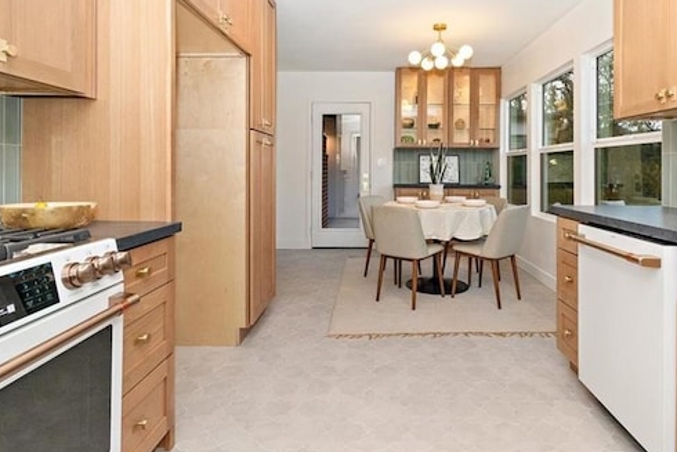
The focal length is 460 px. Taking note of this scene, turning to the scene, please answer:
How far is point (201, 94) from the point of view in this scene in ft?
9.16

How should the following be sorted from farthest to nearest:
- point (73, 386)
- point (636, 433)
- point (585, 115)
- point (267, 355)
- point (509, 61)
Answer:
point (509, 61) > point (585, 115) > point (267, 355) > point (636, 433) > point (73, 386)

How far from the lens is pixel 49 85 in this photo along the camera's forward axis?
5.25ft

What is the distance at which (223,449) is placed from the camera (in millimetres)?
1843

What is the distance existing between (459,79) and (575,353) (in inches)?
166

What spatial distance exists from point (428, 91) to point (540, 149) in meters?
1.75

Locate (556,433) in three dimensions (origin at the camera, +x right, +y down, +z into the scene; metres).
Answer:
(0.88, 0.83, 1.84)

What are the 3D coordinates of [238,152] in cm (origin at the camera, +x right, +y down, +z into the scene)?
(-59, -44, 279)

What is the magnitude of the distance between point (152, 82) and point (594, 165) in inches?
125

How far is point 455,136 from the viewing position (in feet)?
18.5

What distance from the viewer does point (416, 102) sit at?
5741mm

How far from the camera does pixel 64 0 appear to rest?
65.0 inches

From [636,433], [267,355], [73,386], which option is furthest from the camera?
[267,355]

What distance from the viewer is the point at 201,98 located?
279 centimetres

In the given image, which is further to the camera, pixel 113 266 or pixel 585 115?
pixel 585 115

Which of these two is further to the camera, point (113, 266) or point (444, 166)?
point (444, 166)

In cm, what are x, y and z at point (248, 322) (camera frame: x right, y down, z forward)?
(-54, 58, 291)

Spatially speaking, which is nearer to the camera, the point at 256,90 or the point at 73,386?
the point at 73,386

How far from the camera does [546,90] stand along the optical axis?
14.4 feet

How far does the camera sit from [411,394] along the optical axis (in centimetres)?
221

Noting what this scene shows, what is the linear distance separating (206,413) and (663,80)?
2411mm

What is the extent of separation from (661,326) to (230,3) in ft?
7.92

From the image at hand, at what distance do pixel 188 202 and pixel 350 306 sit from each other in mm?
1476
